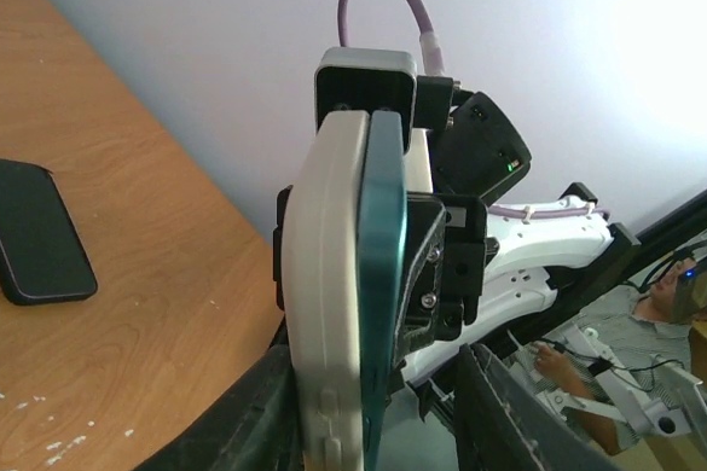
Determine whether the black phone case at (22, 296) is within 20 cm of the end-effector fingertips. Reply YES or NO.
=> NO
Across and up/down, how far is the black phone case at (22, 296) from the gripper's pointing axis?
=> left: 27.8 cm, down: 15.0 cm
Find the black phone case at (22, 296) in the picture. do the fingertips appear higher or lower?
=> lower
